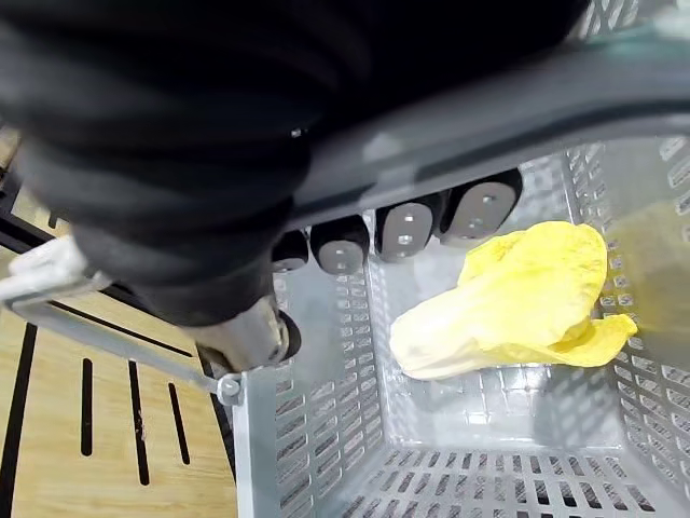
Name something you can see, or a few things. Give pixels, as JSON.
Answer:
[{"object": "grey mesh basket", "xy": [314, 432]}, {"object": "yellow napa cabbage", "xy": [518, 297]}]

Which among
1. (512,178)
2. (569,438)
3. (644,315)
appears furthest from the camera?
(569,438)

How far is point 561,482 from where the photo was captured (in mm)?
227

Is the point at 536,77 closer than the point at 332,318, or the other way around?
the point at 536,77

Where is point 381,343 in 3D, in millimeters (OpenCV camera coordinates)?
(48, 78, 355)

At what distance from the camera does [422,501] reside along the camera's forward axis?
0.784 ft

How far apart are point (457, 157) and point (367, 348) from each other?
0.30 metres

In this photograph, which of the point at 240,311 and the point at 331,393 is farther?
the point at 331,393

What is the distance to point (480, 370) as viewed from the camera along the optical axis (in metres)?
0.31

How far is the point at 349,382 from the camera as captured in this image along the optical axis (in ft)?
0.98

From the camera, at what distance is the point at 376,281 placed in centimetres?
36.1

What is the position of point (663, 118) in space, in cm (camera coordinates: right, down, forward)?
(5.2, -2.5, 5.2)

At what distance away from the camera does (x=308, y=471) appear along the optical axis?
0.767 ft

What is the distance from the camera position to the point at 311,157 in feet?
0.21

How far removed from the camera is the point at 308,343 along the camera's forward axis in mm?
252

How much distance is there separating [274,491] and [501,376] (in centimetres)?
21.8

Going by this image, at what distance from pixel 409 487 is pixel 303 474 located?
91 mm

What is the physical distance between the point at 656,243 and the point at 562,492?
171mm
